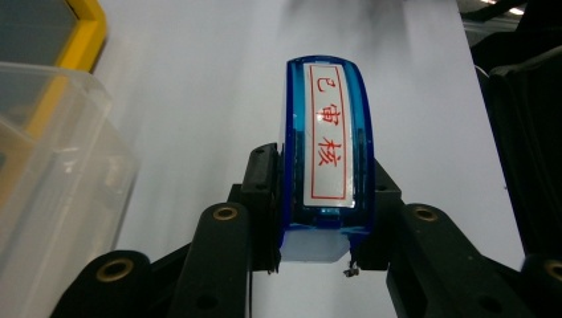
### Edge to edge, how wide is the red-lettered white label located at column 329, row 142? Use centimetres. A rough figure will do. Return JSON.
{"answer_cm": 1}

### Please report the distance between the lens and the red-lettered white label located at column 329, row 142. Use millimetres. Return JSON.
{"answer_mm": 73}

